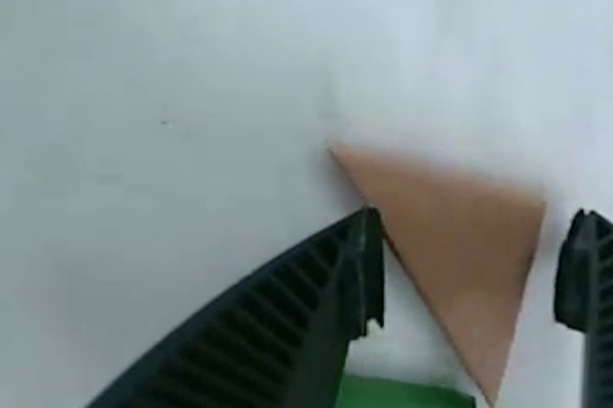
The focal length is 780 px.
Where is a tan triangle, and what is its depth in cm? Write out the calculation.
Pixel: (464, 231)
Opposite edges: (411, 275), (537, 197)
Apparent size = sqrt((537 - 411)^2 + (275 - 197)^2) = 148 px
True size: about 2.4 cm
Depth = focal length * true size / apparent size = 780 * 2.4 / 148 = 12.6 cm
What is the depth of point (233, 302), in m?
0.101
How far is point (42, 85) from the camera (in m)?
0.126
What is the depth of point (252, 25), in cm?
12.4
